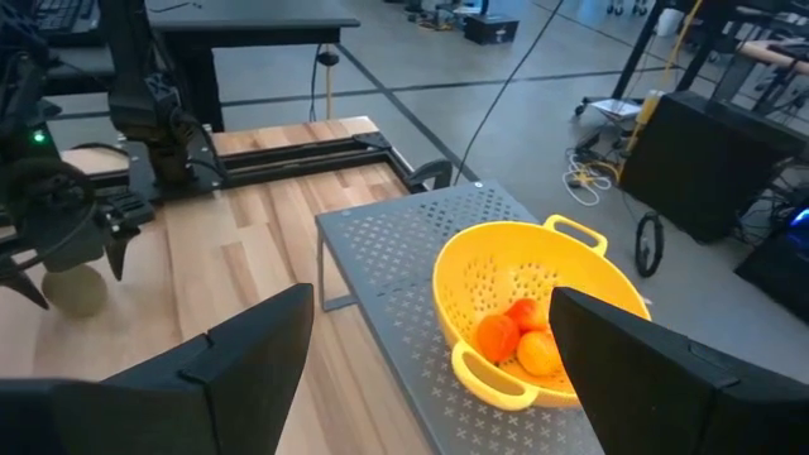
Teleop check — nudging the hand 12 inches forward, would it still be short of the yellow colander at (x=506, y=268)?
Nope.
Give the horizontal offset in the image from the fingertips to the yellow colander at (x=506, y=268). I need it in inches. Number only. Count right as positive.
+3.1
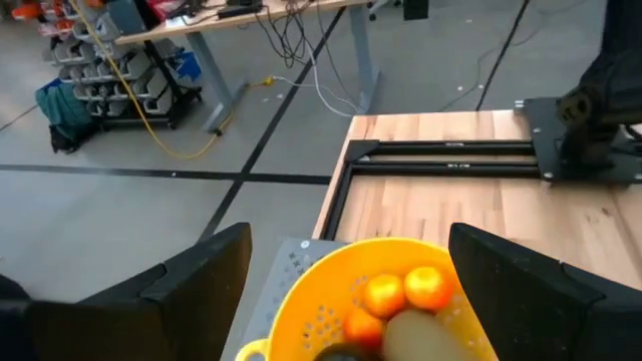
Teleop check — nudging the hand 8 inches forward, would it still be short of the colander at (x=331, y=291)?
Nope.
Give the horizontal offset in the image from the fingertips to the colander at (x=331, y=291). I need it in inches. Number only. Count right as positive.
-0.2
